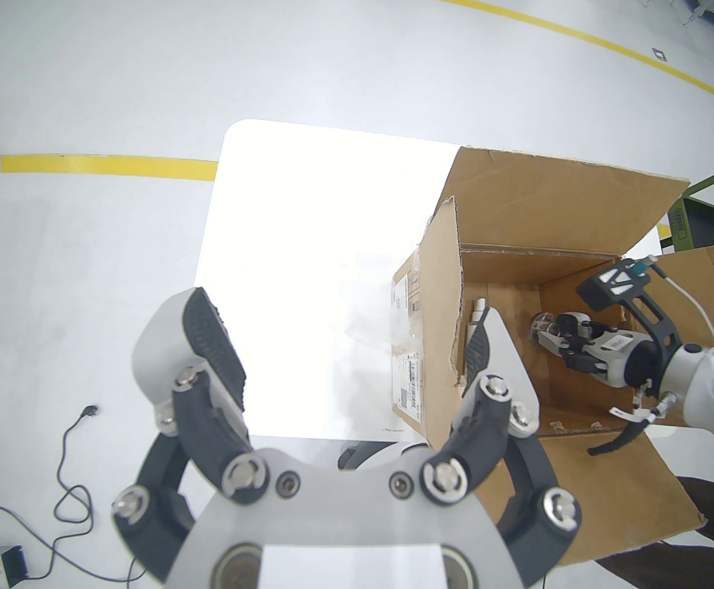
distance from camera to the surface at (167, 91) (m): 1.24
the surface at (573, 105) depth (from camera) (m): 1.44
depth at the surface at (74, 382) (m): 0.95
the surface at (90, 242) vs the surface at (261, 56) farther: surface at (261, 56)
